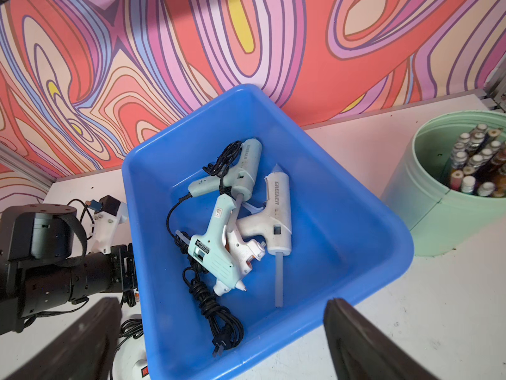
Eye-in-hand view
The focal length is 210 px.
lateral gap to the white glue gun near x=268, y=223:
Right by 7 cm
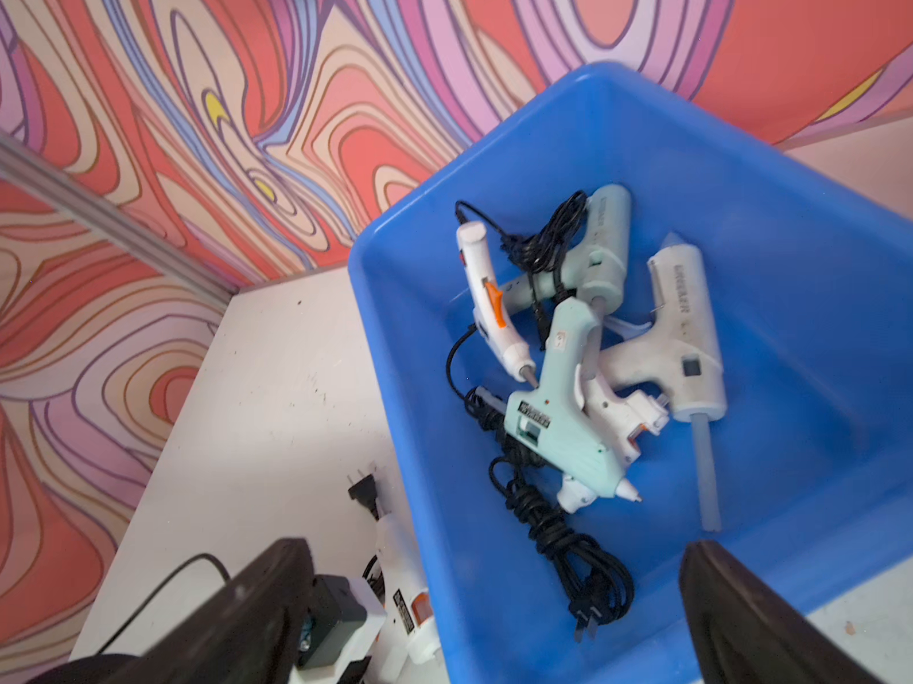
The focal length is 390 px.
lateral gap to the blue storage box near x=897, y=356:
Right by 22 cm
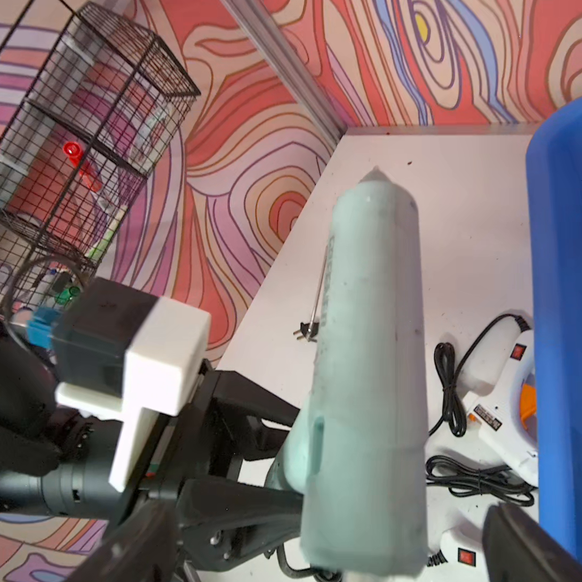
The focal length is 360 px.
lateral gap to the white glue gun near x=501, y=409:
Right by 15 cm
